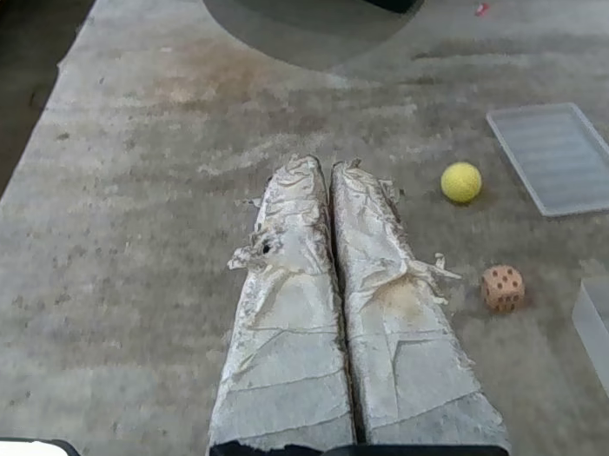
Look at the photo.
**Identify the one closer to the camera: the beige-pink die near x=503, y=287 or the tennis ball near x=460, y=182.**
beige-pink die

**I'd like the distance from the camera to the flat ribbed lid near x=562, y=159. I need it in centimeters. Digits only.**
101.9

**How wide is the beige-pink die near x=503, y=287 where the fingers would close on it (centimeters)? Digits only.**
6.1

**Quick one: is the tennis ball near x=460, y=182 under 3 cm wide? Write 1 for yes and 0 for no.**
0

